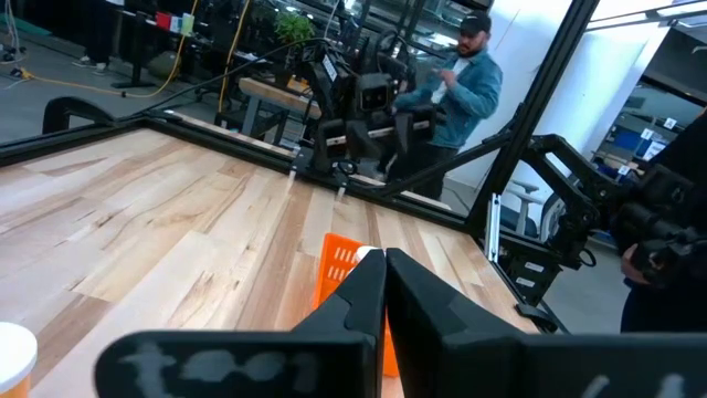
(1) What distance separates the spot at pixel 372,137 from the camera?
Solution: About 0.559 m
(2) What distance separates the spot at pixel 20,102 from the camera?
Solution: About 2.717 m
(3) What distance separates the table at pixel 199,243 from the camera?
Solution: About 0.426 m
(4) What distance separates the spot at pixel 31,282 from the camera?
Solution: About 0.297 m
